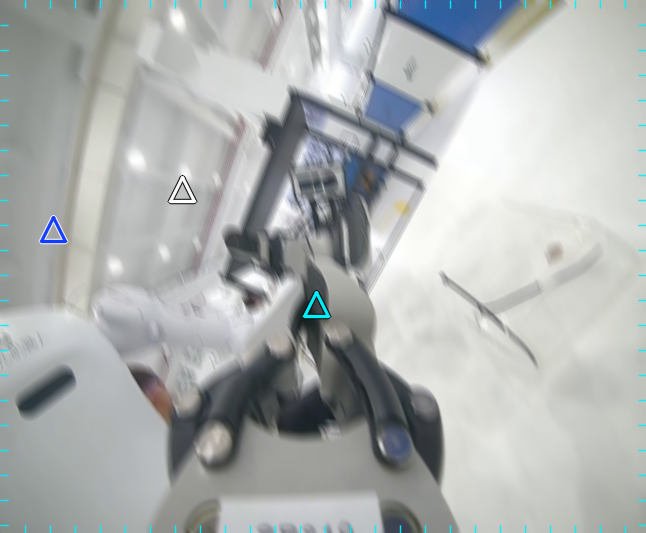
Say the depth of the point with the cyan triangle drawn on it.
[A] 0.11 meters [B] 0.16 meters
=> A
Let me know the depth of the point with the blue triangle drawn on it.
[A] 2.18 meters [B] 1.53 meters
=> A
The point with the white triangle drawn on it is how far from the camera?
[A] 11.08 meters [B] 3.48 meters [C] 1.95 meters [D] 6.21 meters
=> B
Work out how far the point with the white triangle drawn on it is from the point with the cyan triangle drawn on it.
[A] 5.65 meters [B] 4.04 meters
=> B
